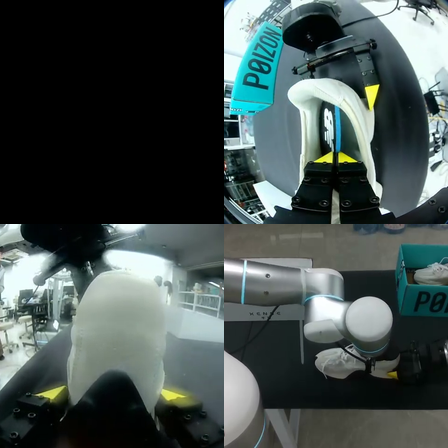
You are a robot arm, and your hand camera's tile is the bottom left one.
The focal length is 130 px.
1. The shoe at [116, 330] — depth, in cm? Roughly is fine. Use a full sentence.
From the lens, the shoe at [116, 330] is about 7 cm away.
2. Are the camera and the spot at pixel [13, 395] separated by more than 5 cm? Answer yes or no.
yes
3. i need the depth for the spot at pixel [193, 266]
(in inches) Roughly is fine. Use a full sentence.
The distance between the lens and the spot at pixel [193, 266] is 140 in.
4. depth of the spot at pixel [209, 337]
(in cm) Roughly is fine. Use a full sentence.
Looking through the camera, the spot at pixel [209, 337] is about 40 cm away.
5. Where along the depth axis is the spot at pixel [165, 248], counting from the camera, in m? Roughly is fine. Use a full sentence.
The spot at pixel [165, 248] lies at roughly 3.96 m from the camera.
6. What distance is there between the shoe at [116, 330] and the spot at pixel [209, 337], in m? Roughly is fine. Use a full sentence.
The distance of the shoe at [116, 330] from the spot at pixel [209, 337] is about 0.50 m.
